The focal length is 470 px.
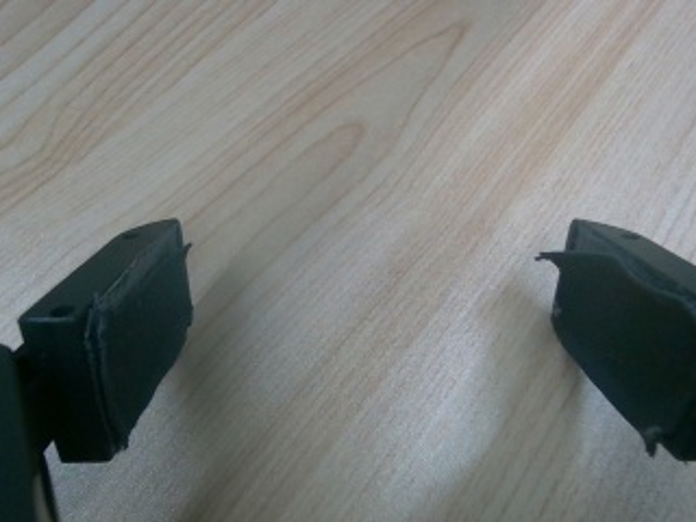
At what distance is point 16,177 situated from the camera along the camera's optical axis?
0.378 feet

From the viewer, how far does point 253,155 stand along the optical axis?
0.394ft

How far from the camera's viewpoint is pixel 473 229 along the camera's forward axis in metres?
0.11

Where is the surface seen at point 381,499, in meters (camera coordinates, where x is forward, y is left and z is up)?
(0.091, -0.006, -0.046)

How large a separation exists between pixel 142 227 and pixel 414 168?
0.07 m

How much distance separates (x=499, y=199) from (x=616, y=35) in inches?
2.83

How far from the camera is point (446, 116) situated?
5.01 inches

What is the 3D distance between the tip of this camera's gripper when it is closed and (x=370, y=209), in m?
0.02

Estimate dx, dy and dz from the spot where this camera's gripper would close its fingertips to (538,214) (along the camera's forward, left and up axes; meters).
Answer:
(0.004, -0.039, 0.018)

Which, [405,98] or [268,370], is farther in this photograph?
[405,98]

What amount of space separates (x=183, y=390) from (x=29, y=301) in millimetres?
42

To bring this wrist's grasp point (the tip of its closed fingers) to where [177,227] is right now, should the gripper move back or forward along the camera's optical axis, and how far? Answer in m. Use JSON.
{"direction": "back", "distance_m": 0.023}

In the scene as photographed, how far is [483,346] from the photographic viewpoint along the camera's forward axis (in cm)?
10.3

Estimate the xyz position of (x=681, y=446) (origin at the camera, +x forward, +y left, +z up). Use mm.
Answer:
(71, -50, -28)

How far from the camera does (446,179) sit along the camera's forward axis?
119mm

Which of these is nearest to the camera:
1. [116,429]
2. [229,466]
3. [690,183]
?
[116,429]

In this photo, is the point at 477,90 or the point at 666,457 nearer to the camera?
the point at 666,457

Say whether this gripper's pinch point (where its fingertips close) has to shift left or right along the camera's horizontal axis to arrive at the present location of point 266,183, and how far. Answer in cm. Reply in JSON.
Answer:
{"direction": "left", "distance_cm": 2.8}

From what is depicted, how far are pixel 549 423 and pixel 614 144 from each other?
0.249 ft

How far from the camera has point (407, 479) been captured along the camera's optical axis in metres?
0.09

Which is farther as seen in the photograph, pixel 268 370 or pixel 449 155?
pixel 449 155

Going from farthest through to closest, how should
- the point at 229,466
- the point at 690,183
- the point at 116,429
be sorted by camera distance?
1. the point at 690,183
2. the point at 229,466
3. the point at 116,429

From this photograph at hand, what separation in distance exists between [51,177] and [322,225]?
7.0cm

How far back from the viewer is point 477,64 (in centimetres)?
13.5

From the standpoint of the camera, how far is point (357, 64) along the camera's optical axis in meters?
0.13

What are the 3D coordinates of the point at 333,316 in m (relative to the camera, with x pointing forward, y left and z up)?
(0.105, 0.003, -0.012)

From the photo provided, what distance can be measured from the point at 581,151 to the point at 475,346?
0.203 feet
